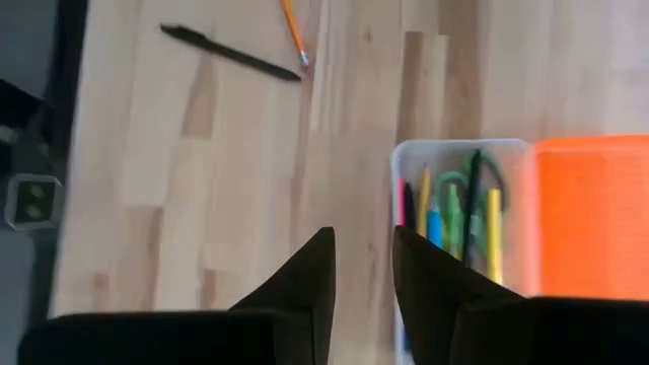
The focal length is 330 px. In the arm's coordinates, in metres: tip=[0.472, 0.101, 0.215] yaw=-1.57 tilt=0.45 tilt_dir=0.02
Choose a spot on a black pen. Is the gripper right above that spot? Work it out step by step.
Black pen: pixel (186, 34)
Where the gripper would land: (345, 221)
Offset right in the picture ≈ -0.157 m
Offset up in the picture ≈ 0.182 m
Picture right, in the arm's axes = (cos(yaw), sin(yaw)) = (cos(-1.57), sin(-1.57)) = (0.001, -1.000)
Picture up, in the arm's axes = (-sin(yaw), cos(yaw)) = (1.000, 0.001)
Move = offset right × picture right + offset up × picture up = -0.157 × (0.001, -1.000) + 0.182 × (1.000, 0.001) = (0.182, 0.157) m
Goal = tip + move = (0.472, 0.101) + (0.182, 0.157) = (0.654, 0.258) m
Distance to move = √(0.182² + 0.157²) = 0.240 m
Lined up (within 0.02 m)? 0.240 ≥ 0.02, so no
